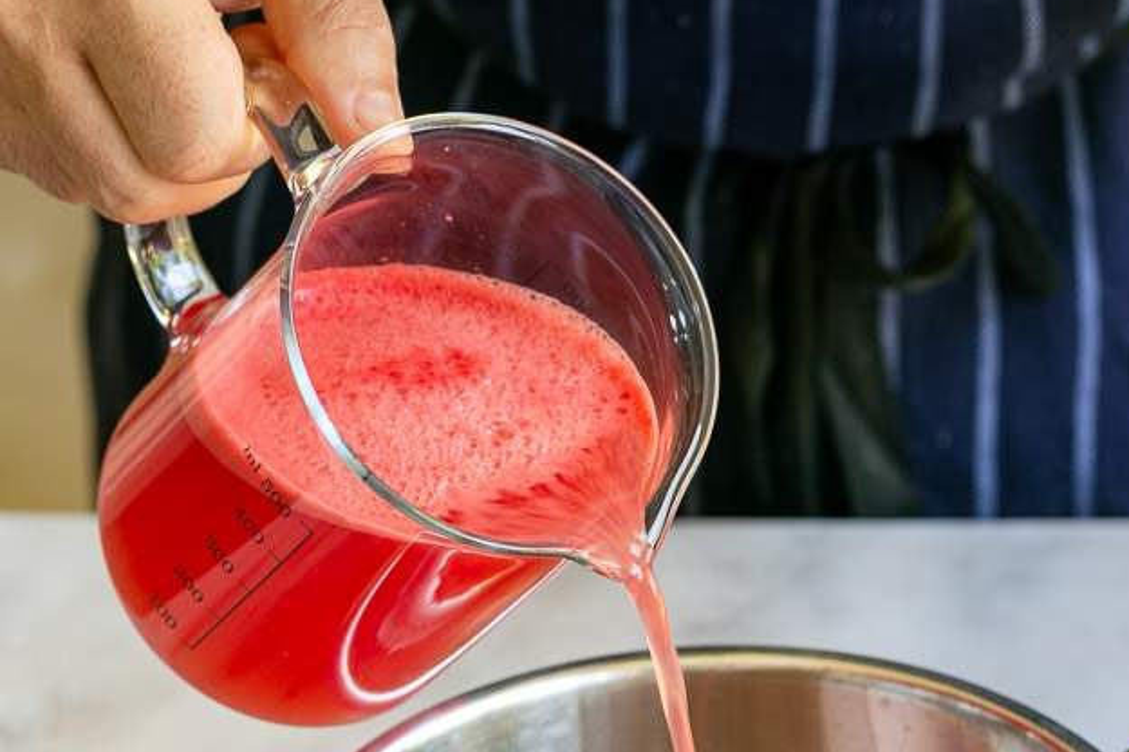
I want to know how far the glass measuring cup at pixel 327,505 is from the camera.
(A) 0.32 meters
(B) 0.70 meters
(C) 1.52 meters
(D) 0.15 meters
B
How far away from the viewer does pixel 295,89 sit?
(A) 0.48 meters
(B) 1.11 meters
(C) 0.32 meters
(D) 0.73 meters
D
what is distance of pixel 38,620 to the camera
(A) 0.26 meters
(B) 0.51 meters
(C) 0.99 meters
(D) 1.93 meters
C
How far does pixel 963,163 sit from the glass measuring cup at pixel 327,505?
(A) 0.39 meters
(B) 0.66 meters
(C) 0.23 meters
A
